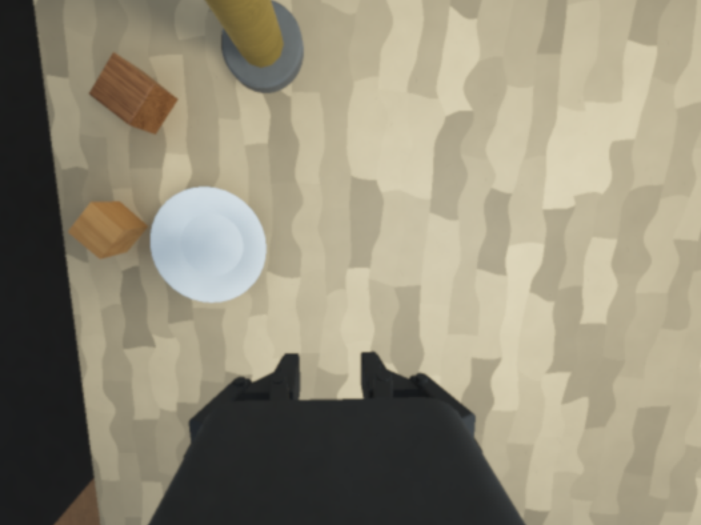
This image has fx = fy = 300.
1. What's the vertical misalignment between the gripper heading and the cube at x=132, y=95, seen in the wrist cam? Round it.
That's 7 inches up, gripper frame.
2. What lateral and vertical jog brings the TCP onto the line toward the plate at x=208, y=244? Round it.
Move 6 inches left and 1 inch up.
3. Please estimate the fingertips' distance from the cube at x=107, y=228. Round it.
13 inches.
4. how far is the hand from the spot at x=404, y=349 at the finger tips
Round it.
Distance is 11 inches.
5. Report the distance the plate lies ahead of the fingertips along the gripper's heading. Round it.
Roughly 10 inches.
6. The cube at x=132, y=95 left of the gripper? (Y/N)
Y
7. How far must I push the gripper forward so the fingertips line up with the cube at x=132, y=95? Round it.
The cube at x=132, y=95: 8 inches.
